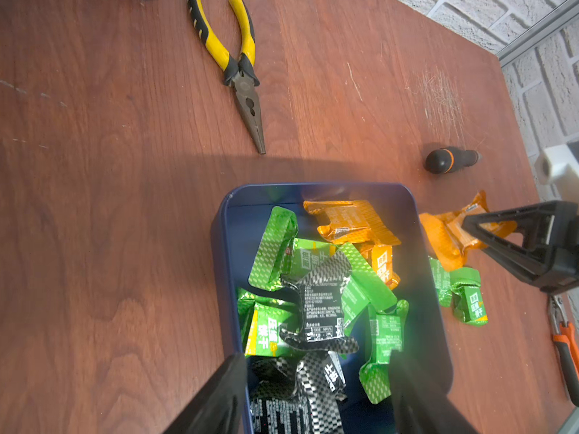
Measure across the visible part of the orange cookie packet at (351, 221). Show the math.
True span ≈ 4.4 cm
Edges: (351, 242), (352, 200)
Span in the image = √((352 - 351)² + (242 - 200)²) = 42 px
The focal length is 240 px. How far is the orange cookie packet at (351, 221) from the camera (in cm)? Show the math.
Depth = focal length · true span / span in the image = 240 · 4.4 / 42 = 25.1 cm
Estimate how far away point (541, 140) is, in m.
0.602
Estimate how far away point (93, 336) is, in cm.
15.4
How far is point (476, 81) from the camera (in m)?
0.524
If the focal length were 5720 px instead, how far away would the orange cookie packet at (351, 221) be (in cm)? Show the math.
Depth = focal length · true span / span in the image = 5720 · 4.4 / 42 = 599.2 cm
